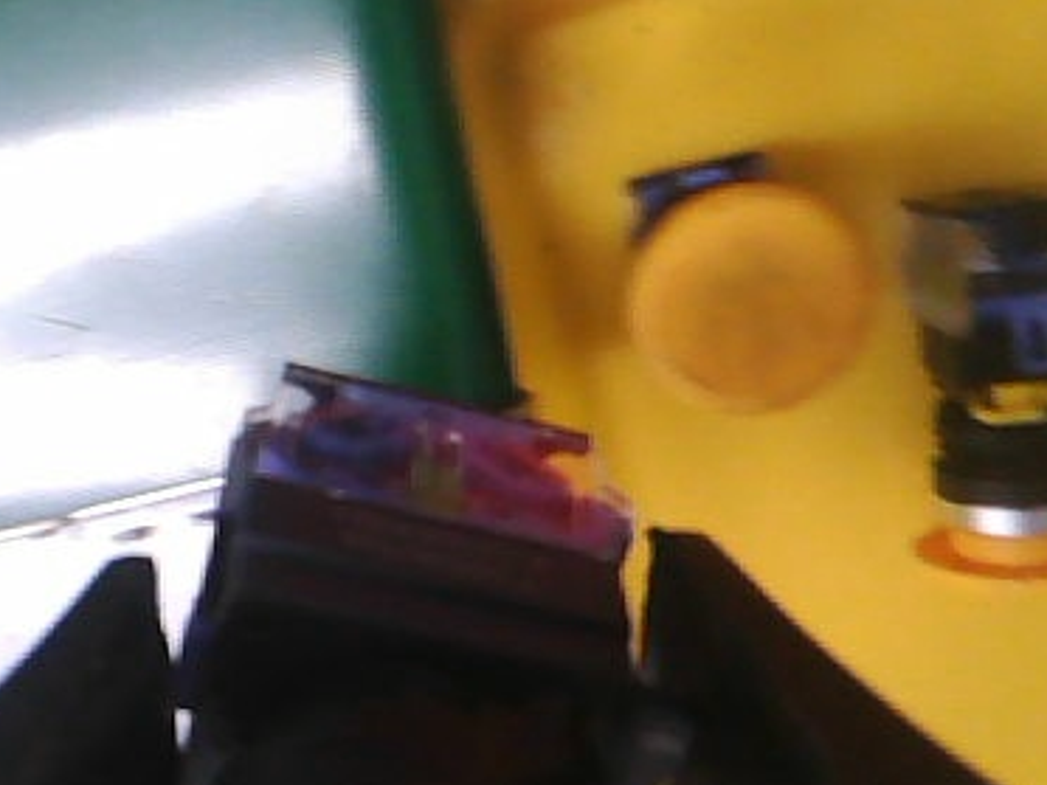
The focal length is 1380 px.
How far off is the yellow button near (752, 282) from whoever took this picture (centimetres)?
roughly 22.0 centimetres

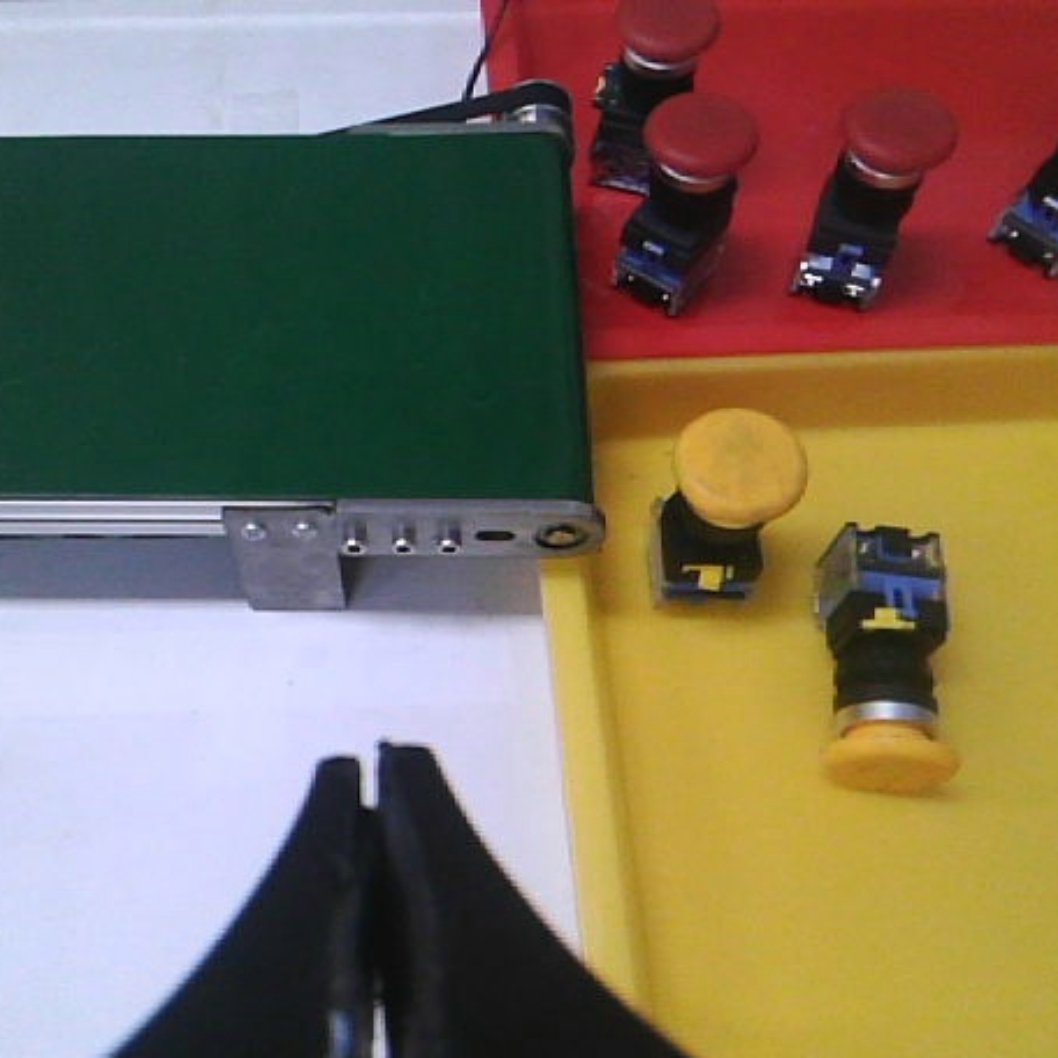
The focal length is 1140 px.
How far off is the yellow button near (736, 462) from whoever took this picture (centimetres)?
roughly 33.0 centimetres

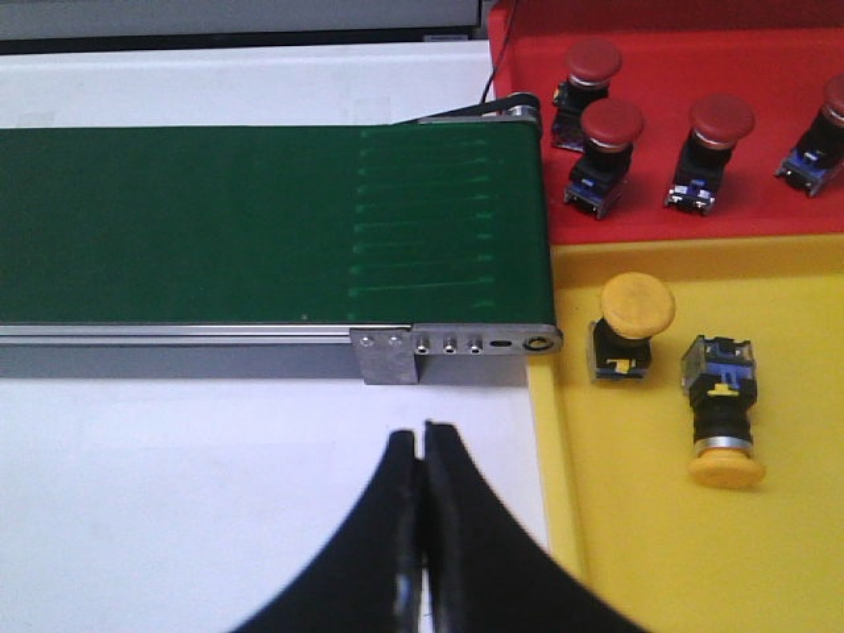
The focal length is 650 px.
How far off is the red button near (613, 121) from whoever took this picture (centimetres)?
roughly 40.3 centimetres

